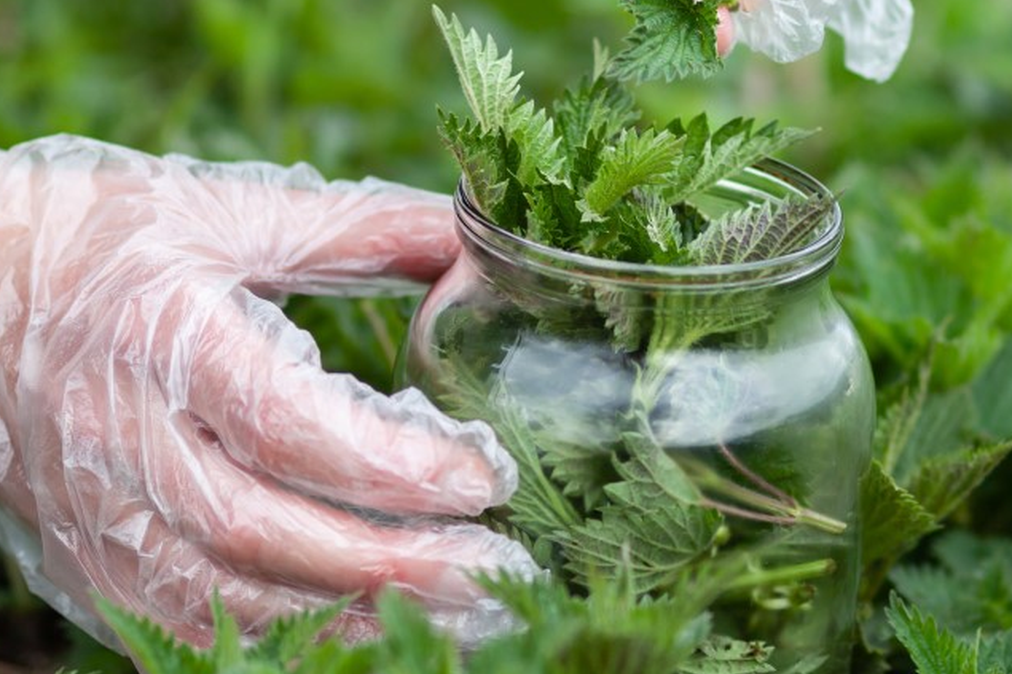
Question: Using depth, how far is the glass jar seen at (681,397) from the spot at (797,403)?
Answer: 2.7 cm.

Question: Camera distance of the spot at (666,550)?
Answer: 54.2 cm.

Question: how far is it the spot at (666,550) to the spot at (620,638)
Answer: 5.6 cm.

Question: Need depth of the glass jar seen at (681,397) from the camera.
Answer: 54.3 cm.

